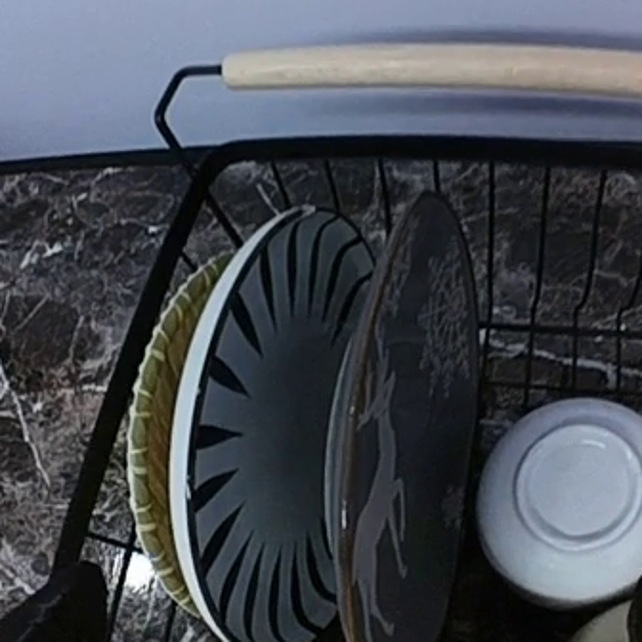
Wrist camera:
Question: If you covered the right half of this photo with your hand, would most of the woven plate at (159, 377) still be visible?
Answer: yes

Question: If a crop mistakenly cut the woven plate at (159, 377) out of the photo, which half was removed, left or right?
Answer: left

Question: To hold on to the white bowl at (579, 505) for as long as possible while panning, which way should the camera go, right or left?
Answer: right

